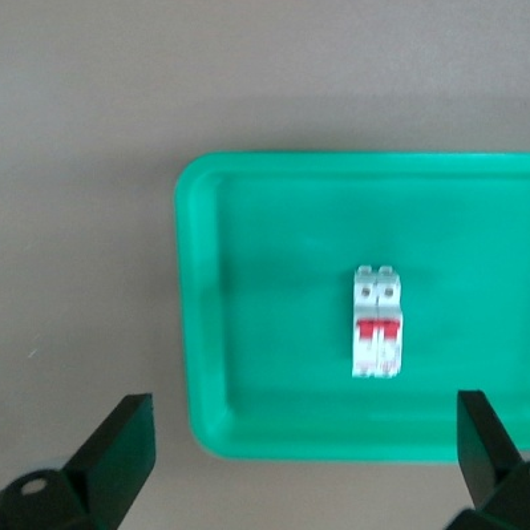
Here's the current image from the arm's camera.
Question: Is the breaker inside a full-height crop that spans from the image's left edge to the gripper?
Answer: no

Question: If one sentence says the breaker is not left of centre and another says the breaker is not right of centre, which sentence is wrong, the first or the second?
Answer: the second

